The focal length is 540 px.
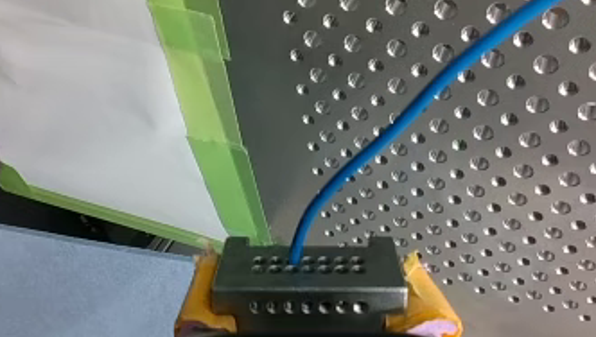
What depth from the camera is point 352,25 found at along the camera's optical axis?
0.247 meters

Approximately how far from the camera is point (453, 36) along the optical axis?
0.230m

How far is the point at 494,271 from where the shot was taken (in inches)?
12.90

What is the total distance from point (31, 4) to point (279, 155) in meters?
0.178

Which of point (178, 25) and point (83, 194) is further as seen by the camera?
point (83, 194)

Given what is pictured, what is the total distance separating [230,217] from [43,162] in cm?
19.5

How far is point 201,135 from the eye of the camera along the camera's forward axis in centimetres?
35.5

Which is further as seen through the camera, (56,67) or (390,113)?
(56,67)

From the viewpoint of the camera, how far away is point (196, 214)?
0.436m

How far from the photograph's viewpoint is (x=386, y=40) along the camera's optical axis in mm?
245

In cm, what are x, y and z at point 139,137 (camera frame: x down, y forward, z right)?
(-2.2, 39.0, -11.4)

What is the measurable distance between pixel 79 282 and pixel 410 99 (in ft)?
1.388

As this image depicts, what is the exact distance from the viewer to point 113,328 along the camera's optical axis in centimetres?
57.2

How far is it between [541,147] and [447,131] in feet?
0.140

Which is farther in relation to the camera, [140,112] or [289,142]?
[140,112]

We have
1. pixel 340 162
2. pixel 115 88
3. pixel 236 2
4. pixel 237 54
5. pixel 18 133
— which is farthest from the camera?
pixel 18 133

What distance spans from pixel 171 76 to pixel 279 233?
0.143 m

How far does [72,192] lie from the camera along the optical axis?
510 mm

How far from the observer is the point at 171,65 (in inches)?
12.55

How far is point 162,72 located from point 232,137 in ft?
0.186

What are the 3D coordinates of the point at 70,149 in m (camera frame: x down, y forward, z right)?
(-0.015, 0.449, -0.187)

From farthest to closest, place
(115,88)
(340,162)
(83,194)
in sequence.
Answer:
(83,194), (115,88), (340,162)

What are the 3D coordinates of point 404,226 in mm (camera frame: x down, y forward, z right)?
(36, 334, 66)
